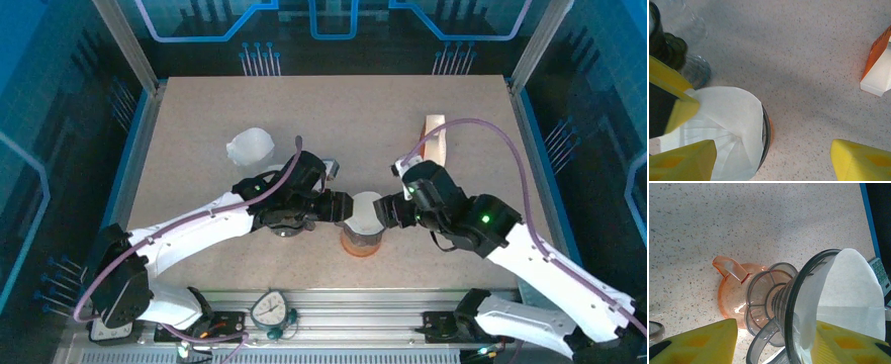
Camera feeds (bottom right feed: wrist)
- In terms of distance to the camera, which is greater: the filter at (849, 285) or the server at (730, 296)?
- the server
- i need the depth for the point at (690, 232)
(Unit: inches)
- 8.2 inches
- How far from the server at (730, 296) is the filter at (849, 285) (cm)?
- 17.0 centimeters
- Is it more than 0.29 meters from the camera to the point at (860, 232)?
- yes
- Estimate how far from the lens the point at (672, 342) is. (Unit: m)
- 0.063 meters
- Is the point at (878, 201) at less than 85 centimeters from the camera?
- yes
